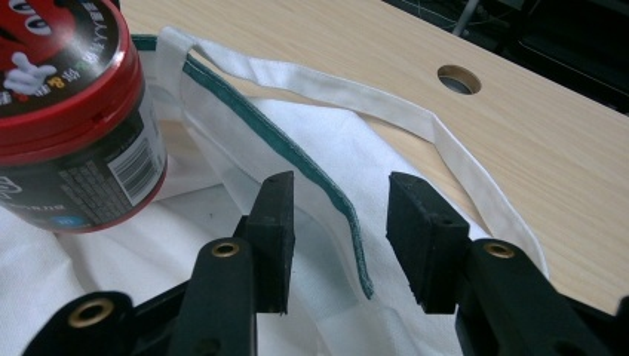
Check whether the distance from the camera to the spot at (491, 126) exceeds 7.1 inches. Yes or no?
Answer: Yes.
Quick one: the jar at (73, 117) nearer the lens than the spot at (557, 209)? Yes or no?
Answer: Yes.
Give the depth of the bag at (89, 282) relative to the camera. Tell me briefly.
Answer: 7.3 inches from the camera.
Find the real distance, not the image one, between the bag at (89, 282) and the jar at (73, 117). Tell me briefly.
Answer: About 5.6 inches.
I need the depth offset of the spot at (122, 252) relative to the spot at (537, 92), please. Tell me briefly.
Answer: Around -6.2 inches, I think.
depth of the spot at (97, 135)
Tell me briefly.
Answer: Looks like 3.6 inches.
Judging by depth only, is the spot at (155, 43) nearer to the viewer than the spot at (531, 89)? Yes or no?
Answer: Yes.
